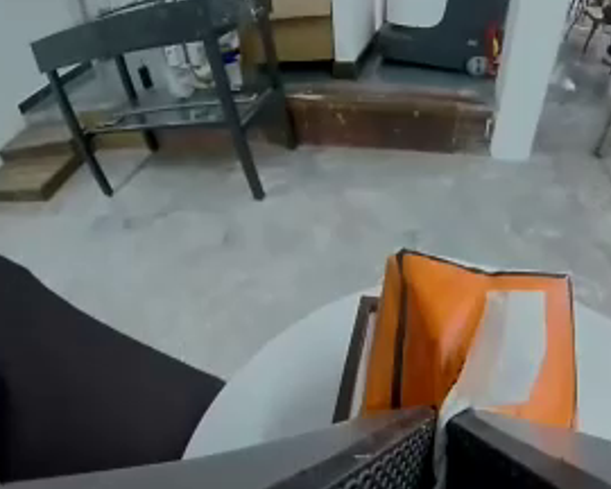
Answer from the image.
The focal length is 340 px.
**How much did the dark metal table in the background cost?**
Can't tell from the photo.

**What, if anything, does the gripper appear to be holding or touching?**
The gripper appears to be gripping a whitish, translucent strip attached to an orange pouch-like item with dark edging.

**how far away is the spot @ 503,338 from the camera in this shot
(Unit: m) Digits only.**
0.10

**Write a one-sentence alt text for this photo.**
A gripper reaches over a round white surface toward an orange item with dark trim, with a grey floor and a dark metal table beyond.

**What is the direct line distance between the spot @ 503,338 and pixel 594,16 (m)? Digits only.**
3.24

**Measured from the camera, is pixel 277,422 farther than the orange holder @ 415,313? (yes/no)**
Yes.

